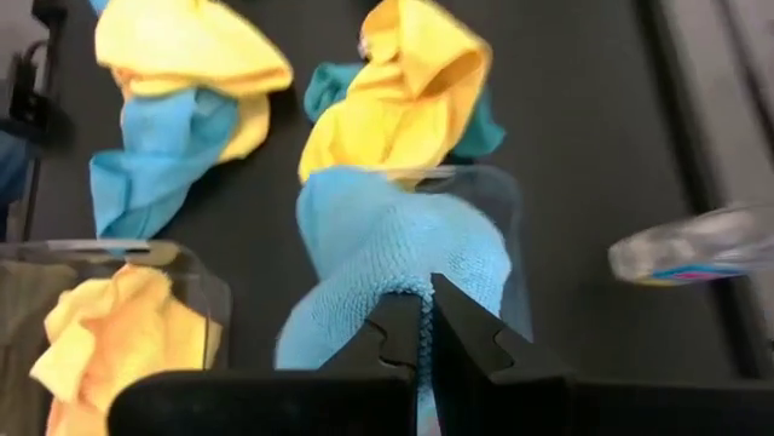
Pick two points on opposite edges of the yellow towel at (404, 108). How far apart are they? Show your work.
Real size ≈ 12.5 cm
Opposite edges: (350, 83), (460, 135)
Size in the image = √((460 − 350)² + (135 − 83)²) = 122 px
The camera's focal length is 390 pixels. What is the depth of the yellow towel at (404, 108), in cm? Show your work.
Distance = focal length × real size / size in the image = 390 × 12.5 / 122 = 40.0 cm
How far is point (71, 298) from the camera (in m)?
0.329
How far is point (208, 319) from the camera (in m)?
0.380
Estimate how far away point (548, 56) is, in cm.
48.4
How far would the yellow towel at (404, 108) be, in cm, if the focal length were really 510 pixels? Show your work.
Distance = focal length × real size / size in the image = 510 × 12.5 / 122 = 52.3 cm
